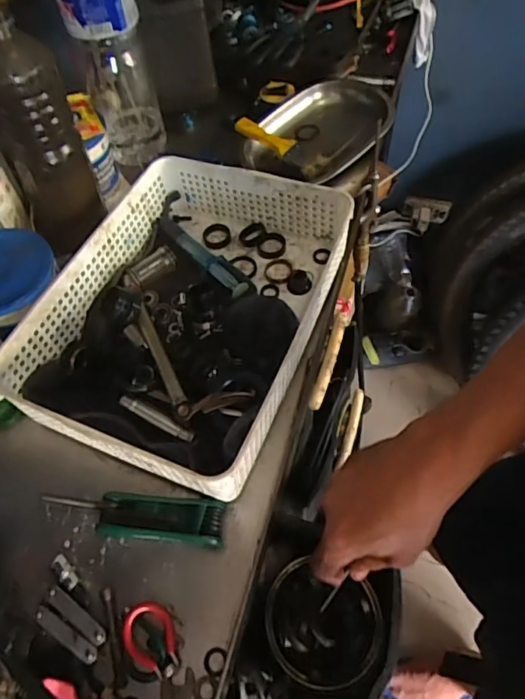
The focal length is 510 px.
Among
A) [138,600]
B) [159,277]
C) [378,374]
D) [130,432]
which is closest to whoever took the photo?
[138,600]

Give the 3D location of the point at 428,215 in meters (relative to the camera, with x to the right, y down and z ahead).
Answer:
(0.443, -0.357, 1.355)

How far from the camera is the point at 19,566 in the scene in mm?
448

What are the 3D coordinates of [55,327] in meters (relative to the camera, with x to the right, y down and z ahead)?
(-0.206, -0.023, 0.509)

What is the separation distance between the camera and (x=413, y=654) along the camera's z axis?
3.596 feet

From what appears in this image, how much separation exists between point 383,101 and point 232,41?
272 millimetres

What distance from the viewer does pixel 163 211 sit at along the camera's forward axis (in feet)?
2.04

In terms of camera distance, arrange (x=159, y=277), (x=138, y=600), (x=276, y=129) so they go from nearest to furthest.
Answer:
(x=138, y=600) < (x=159, y=277) < (x=276, y=129)

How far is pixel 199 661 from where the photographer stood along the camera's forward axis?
1.326ft

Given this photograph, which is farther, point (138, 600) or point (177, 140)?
point (177, 140)

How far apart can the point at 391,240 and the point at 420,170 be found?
0.599ft

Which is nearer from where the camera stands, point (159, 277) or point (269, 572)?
point (269, 572)

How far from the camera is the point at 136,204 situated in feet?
1.88

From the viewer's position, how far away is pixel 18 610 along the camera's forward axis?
1.391 feet

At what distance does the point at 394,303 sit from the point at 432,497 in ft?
3.03

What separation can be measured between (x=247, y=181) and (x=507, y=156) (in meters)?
0.88

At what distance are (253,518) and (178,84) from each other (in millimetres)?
612

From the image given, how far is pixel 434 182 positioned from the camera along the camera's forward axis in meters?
1.24

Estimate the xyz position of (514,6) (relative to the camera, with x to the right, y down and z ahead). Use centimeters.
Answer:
(45.7, -62.1, 89.5)

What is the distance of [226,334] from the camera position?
0.52 metres

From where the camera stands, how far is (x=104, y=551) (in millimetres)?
448

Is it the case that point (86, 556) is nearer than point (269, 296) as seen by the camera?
Yes

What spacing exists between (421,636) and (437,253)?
0.88 meters
